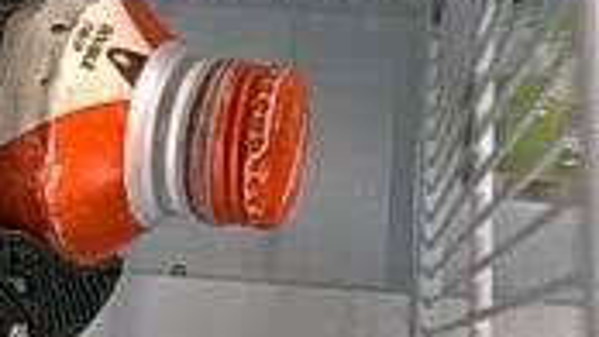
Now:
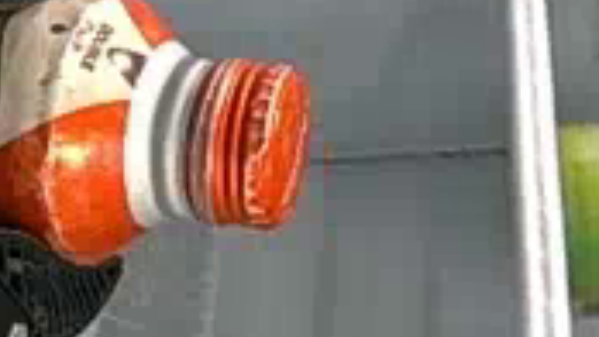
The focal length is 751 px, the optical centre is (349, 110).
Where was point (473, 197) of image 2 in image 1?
[342, 49]
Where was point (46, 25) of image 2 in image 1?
moved
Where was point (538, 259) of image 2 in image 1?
out of view
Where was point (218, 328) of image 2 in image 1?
out of view
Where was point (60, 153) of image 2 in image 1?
moved
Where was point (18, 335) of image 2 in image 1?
on the gripper
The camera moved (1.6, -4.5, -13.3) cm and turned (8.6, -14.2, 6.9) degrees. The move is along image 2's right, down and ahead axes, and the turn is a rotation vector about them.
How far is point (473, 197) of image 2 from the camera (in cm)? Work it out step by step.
In image 1: (342, 49)
Lens distortion: small
Corrected for the turn = (342, 49) rotated by (-8.6, 14.2, -6.9) degrees = (531, 152)
Shift in x = 531 − 473 = 58 px
Pixels from centre = 531 − 349 = 182 px
Depth = (focal length × move right − pixels from centre × move ahead) / shift = (751 × 1.6 − 182 × (-13.3)) / 58 = (1201.6 − (-2420.6)) / 58 = 3622.2 / 58 = 62.5 cm
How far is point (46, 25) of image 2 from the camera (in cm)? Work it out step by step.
In image 1: it moved, so can't triangulate
Estimated depth ≈ 14.9 cm
